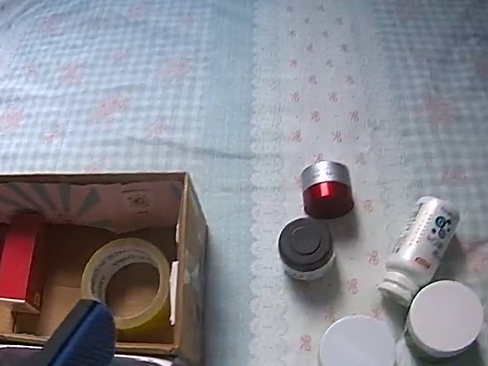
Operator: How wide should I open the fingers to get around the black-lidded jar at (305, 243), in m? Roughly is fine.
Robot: Roughly 0.05 metres.
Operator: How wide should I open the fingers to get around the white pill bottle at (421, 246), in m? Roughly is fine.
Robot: Roughly 0.05 metres.
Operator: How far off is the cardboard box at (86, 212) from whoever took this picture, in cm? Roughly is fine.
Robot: 45 centimetres from the camera.
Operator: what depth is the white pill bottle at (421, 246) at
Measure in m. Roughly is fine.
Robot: About 0.42 metres.
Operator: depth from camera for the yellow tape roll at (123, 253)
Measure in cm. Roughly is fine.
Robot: Close to 44 centimetres.
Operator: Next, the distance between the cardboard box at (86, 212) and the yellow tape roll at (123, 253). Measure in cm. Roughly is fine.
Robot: The distance is about 6 centimetres.
